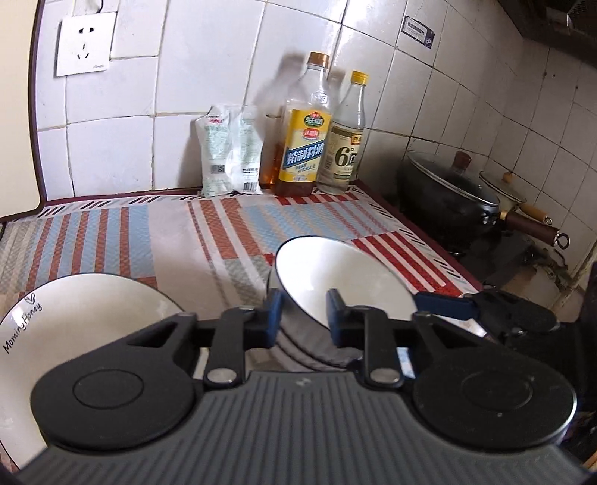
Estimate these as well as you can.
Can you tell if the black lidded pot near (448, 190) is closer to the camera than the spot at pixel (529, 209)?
yes
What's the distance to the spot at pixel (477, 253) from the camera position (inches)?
25.1 inches
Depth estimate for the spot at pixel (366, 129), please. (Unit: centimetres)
59.0 centimetres
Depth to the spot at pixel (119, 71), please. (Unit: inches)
11.4 inches
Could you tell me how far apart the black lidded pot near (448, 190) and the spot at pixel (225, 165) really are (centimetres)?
41.3 centimetres
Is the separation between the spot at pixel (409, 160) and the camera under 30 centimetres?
no
